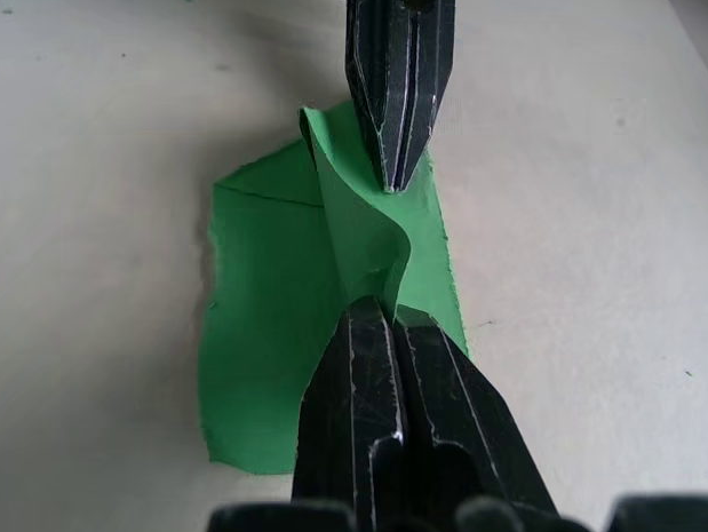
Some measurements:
The spot at (504, 263) appears at a camera distance of 6 inches.
The camera sees the paper near (262, 319) at a depth of 5 inches.
Going straight from the spot at (464, 442) to the paper near (262, 319) covers 3 inches.
The spot at (464, 442) and the spot at (366, 229) differ in depth, and the closer of them is the spot at (464, 442).
